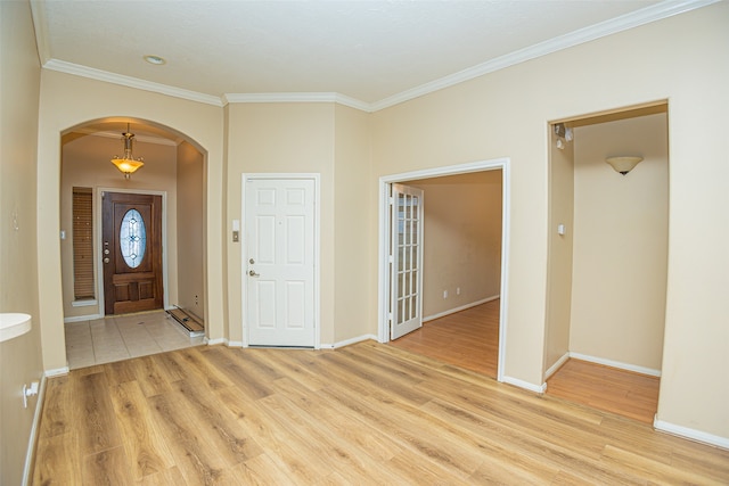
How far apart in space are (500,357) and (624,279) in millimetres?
1677

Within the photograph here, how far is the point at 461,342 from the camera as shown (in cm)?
462

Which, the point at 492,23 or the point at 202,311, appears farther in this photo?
the point at 202,311

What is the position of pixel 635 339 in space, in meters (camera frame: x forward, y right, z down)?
(3.73, 2.87, 1.03)

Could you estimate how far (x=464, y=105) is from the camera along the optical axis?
11.9ft

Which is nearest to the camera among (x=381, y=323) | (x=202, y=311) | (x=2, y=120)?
(x=2, y=120)

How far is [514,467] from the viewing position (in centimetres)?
221

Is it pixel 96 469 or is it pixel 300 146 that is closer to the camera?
pixel 96 469

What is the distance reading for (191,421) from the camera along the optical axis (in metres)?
2.69

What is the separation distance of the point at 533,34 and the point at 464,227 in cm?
379

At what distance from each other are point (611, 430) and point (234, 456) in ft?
8.87

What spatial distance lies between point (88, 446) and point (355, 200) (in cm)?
337

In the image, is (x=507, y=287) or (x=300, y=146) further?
(x=300, y=146)

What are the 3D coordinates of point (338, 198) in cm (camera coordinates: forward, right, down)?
(434, -32, -55)

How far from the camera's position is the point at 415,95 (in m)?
4.04

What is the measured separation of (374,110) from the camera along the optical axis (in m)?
4.56

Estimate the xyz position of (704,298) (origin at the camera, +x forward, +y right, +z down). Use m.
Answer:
(2.39, 2.32, 0.38)

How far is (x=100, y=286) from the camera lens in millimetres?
5703

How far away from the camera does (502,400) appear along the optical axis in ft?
10.0

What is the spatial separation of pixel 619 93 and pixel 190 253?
19.6 feet

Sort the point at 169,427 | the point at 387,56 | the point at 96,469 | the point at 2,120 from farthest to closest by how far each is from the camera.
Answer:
the point at 387,56 > the point at 169,427 > the point at 96,469 > the point at 2,120

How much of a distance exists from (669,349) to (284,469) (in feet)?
9.13

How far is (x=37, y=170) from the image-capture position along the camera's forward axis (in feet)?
10.8
